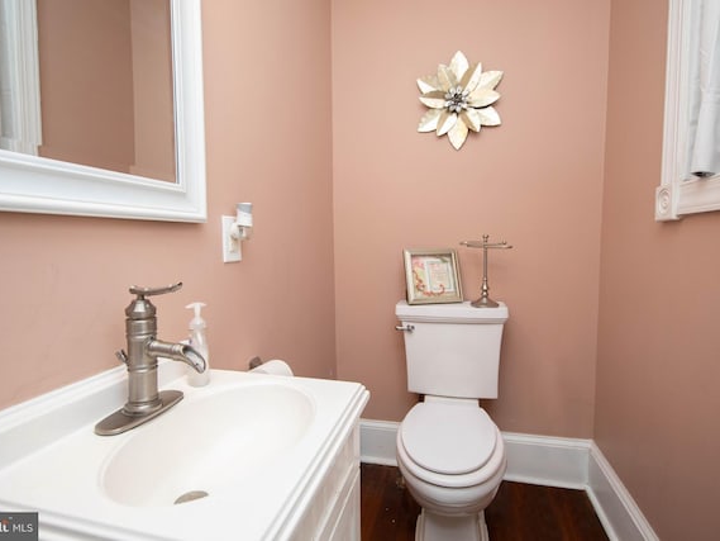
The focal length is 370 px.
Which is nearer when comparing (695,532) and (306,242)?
(695,532)

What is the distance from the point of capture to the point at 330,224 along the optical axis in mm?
1852

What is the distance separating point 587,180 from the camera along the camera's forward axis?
64.2 inches

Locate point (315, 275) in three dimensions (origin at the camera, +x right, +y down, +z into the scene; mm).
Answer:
(-199, 23, 1670)

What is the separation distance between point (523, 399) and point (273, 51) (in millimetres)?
1779

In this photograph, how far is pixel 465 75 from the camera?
1.68 meters

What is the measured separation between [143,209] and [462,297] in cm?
133

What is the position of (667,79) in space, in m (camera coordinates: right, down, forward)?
(0.91, -0.57, 1.12)

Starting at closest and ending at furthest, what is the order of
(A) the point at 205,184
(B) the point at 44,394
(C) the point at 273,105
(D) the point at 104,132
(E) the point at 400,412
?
(B) the point at 44,394 < (D) the point at 104,132 < (A) the point at 205,184 < (C) the point at 273,105 < (E) the point at 400,412

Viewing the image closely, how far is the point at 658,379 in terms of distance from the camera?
1159 millimetres

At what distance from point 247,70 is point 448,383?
1383 millimetres

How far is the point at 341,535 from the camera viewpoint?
692 mm

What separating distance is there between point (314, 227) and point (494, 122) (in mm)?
925

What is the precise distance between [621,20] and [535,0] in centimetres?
36

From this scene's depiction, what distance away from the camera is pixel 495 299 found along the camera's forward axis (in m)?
1.73

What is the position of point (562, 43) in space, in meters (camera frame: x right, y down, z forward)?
(0.87, -0.97, 1.62)

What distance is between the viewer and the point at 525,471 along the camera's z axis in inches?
69.0

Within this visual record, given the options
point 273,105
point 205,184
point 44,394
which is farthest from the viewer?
point 273,105

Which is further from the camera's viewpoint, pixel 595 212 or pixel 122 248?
pixel 595 212

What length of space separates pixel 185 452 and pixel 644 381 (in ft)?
4.52

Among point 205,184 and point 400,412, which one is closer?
point 205,184

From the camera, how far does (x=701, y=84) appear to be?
36.4 inches

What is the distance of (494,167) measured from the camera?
5.59 ft
